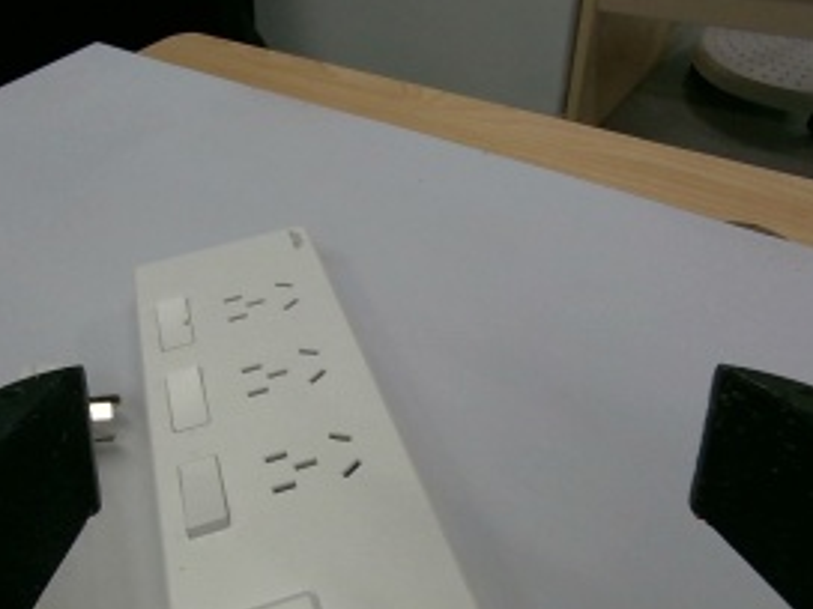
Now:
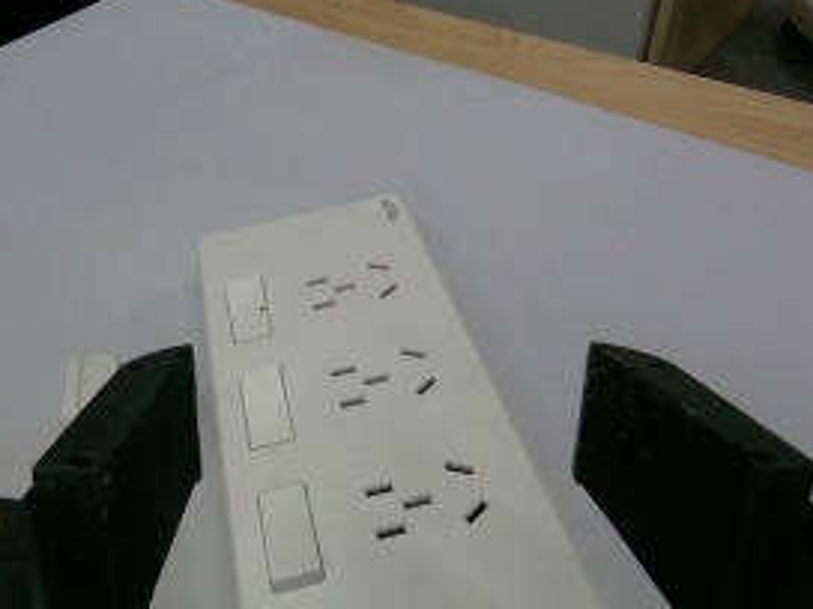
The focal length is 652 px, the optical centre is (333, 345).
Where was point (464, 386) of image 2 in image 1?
[348, 375]
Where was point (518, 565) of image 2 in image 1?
[381, 505]
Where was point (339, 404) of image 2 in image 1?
[246, 394]
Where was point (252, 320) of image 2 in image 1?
[177, 332]
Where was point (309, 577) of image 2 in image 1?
[216, 524]
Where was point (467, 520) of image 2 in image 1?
[344, 476]
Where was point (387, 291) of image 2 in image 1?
[290, 304]
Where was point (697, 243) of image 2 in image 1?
[553, 258]
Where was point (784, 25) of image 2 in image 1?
[690, 72]
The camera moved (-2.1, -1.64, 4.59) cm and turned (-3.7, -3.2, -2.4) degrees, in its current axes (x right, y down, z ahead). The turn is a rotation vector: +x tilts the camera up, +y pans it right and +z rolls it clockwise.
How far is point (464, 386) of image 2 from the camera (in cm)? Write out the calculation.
Same point in image 1: (348, 375)
Lens distortion: small
Without the rotation = (348, 375) rotated by (3.7, 3.2, 2.4) degrees = (384, 334)
Disparity in x = 384 − 464 = -80 px
Pixels from centre = 384 − 333 = 51 px
Depth = (focal length × move right − pixels from centre × move ahead) / disparity = (652 × (-2.1) − 51 × 4.59) / (-80) = (-1369.2 − 234.09) / (-80) = -1603.29 / (-80) = 20.0 cm
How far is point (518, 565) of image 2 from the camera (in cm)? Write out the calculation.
Same point in image 1: (381, 505)
Lens distortion: small
Without the rotation = (381, 505) rotated by (3.7, 3.2, 2.4) degrees = (411, 464)
Disparity in x = 411 − 518 = -107 px
Pixels from centre = 411 − 333 = 78 px
Depth = (focal length × move right − pixels from centre × move ahead) / disparity = (652 × (-2.1) − 78 × 4.59) / (-107) = (-1369.2 − 358.02) / (-107) = -1727.22 / (-107) = 16.1 cm
